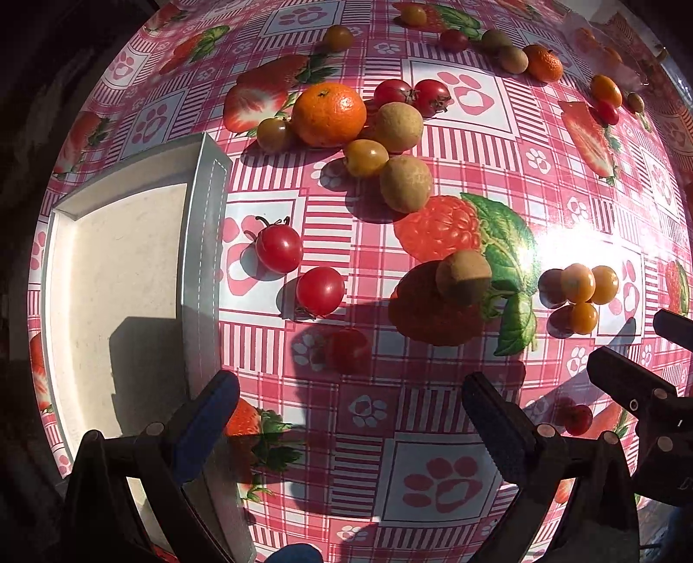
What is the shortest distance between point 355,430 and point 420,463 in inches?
1.65

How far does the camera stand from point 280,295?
0.443 ft

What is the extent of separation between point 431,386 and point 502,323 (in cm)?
4.9

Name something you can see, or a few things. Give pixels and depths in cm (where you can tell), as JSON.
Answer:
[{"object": "white tray", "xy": [116, 277]}, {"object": "tablecloth", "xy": [433, 472], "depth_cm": 12.1}]

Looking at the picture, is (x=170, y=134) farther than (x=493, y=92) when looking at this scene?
Yes

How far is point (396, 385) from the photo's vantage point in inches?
4.99

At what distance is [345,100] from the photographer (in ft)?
0.343

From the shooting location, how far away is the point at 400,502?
0.121 meters

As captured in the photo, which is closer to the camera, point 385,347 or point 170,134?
point 385,347

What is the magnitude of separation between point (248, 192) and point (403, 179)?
0.292 ft

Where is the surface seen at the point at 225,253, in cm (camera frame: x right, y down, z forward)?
(-6.9, -2.3, 13.9)

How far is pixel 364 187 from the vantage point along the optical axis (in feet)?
0.436

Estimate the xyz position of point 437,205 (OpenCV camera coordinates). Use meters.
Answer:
(0.047, -0.047, 0.129)

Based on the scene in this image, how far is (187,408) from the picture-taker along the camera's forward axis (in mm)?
74

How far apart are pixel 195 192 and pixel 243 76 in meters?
0.135

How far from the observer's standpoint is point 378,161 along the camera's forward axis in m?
0.117

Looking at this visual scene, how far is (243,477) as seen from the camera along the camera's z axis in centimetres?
13.2
